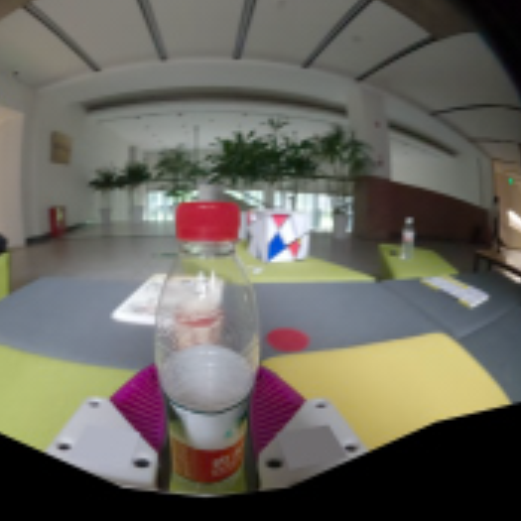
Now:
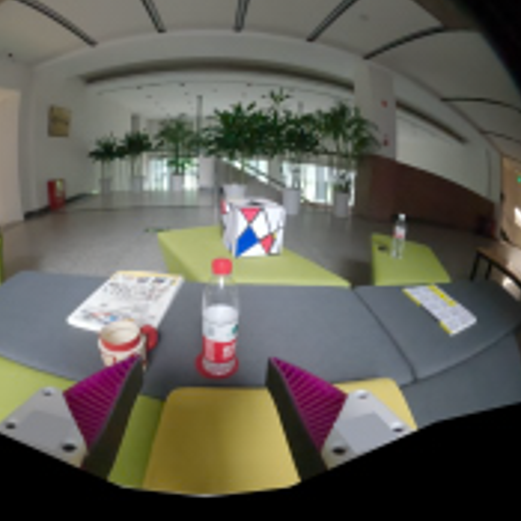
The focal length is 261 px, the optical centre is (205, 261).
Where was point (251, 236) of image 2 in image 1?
[279, 242]
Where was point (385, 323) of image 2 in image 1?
[415, 303]
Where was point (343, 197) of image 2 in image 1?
[342, 220]
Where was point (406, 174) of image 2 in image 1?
[401, 192]
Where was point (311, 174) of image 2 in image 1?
[306, 201]
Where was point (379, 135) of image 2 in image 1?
[374, 156]
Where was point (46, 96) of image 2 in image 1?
[48, 121]
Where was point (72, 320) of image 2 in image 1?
[119, 314]
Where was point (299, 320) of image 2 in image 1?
[344, 304]
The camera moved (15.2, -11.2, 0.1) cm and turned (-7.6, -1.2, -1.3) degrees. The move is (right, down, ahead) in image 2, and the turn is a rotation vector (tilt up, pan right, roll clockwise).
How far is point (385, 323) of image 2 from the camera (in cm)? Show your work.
In image 1: (415, 303)
Lens distortion: too large to triangulate
Depth ≈ 60.8 cm
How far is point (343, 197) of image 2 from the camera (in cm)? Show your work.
In image 1: (342, 220)
Lens distortion: too large to triangulate
Depth ≈ 384.0 cm
